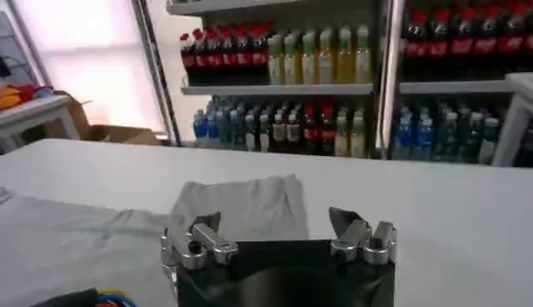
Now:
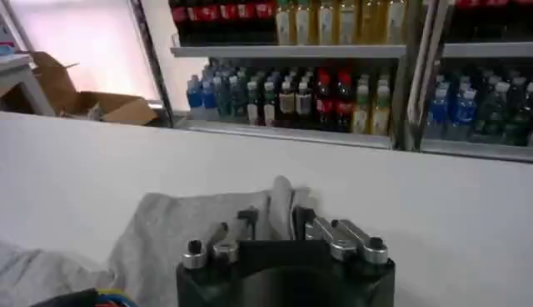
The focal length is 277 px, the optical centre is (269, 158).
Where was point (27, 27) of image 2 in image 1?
[51, 71]
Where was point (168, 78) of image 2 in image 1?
[177, 113]
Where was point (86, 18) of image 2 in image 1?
[103, 62]
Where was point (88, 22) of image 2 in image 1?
[105, 65]
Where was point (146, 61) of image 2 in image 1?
[155, 98]
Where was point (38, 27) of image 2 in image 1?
[61, 71]
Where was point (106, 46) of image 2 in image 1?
[119, 85]
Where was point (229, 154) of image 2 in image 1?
[233, 167]
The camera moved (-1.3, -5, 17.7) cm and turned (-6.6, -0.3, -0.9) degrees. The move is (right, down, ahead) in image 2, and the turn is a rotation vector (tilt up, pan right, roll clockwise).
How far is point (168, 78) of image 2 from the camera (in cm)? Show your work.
In image 1: (177, 113)
Lens distortion: small
With the camera's turn undone = (177, 113) rotated by (6.6, 0.3, 0.9) degrees = (177, 78)
Shift in x = 177 - 168 = 9 px, too small to triangulate
Estimated depth ≈ 203.0 cm
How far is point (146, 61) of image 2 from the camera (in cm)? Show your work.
In image 1: (155, 98)
Lens distortion: small
With the camera's turn undone = (155, 98) rotated by (6.6, 0.3, 0.9) degrees = (154, 62)
Shift in x = 154 - 146 = 8 px, too small to triangulate
Estimated depth ≈ 200.9 cm
